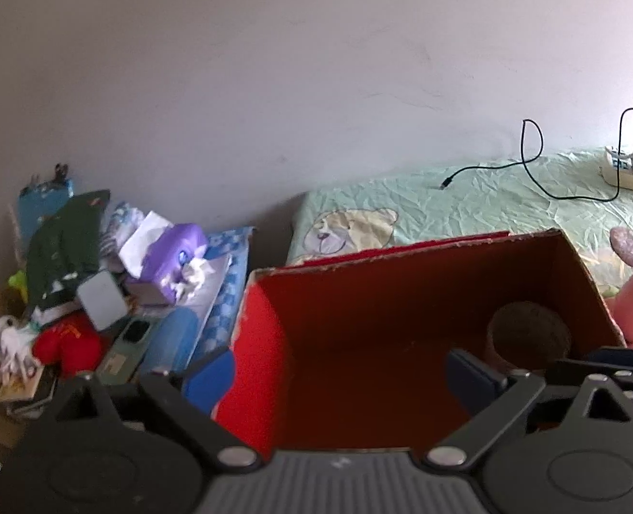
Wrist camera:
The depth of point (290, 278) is 32.9 centimetres.
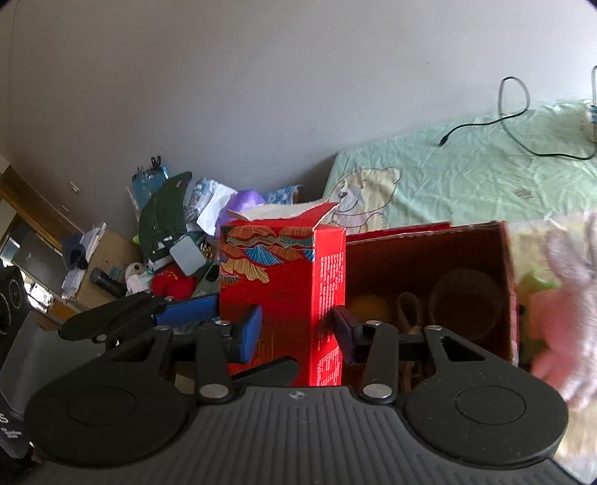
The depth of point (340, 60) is 45.6 centimetres.
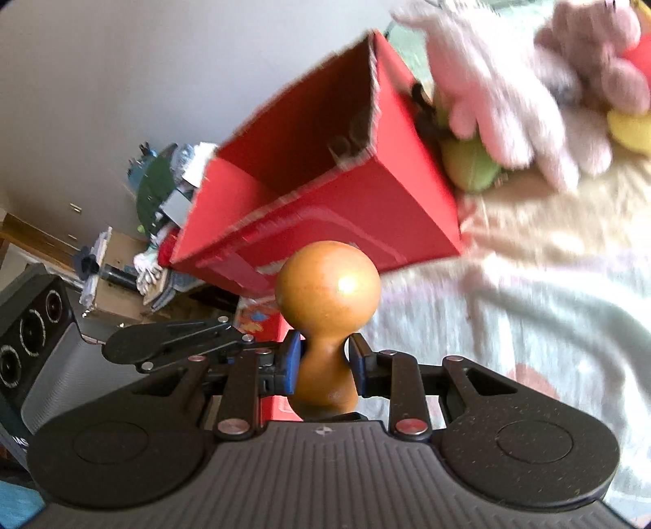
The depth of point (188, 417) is 6.1 centimetres.
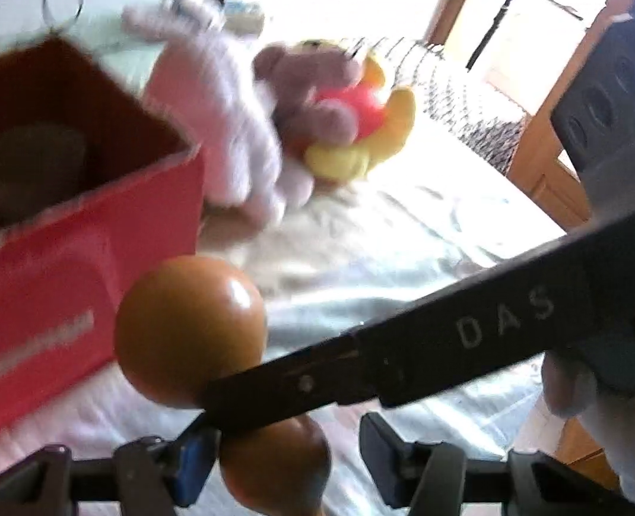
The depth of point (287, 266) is 33.4 centimetres.
